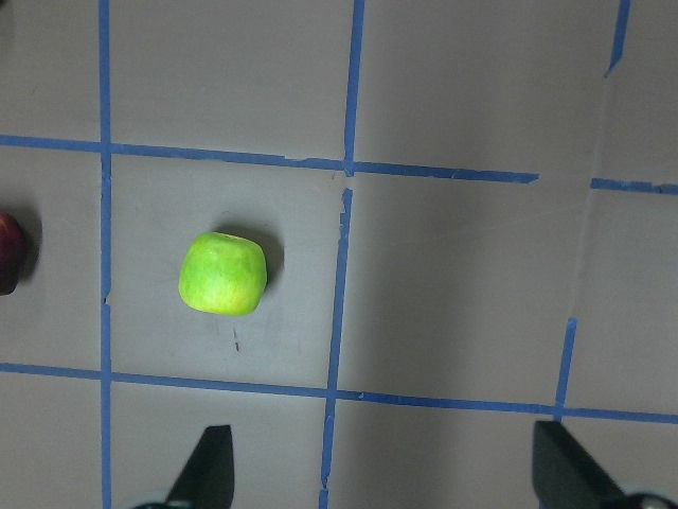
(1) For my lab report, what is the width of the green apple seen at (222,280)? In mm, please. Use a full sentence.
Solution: The true width of the green apple seen at (222,280) is 76 mm.
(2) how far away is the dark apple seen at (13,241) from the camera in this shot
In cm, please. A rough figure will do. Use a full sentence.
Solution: In this image, the depth of the dark apple seen at (13,241) is roughly 47 cm.
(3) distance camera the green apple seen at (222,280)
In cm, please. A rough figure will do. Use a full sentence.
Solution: The green apple seen at (222,280) appears at a camera distance of 43 cm.
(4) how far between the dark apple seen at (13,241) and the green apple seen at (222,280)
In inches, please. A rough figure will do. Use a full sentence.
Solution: A straight line from the dark apple seen at (13,241) to the green apple seen at (222,280) would be 9 in long.
